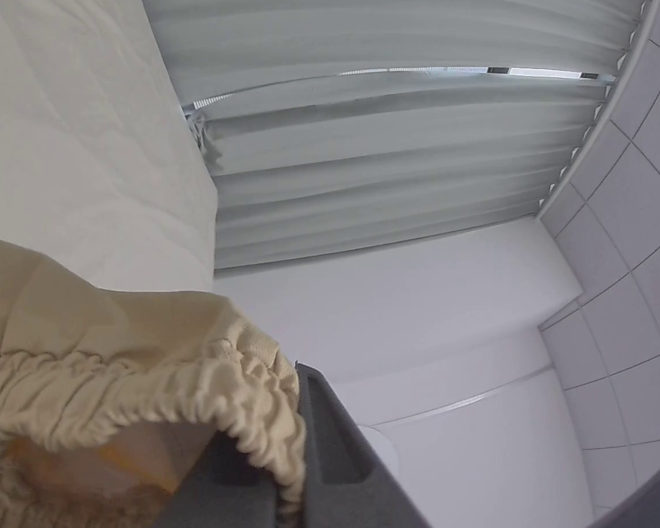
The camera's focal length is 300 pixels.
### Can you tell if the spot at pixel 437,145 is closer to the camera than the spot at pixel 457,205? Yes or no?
yes

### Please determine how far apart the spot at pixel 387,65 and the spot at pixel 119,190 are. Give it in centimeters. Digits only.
111.6

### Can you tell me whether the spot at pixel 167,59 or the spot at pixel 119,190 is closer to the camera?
spot at pixel 119,190

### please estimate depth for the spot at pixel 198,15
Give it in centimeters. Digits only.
74.0

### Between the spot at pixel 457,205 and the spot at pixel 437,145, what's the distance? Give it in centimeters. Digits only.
65.2

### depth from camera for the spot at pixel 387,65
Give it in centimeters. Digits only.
107.2

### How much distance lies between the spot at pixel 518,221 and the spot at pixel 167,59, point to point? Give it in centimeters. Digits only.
281.5

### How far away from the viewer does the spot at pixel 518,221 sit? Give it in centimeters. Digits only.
244.3

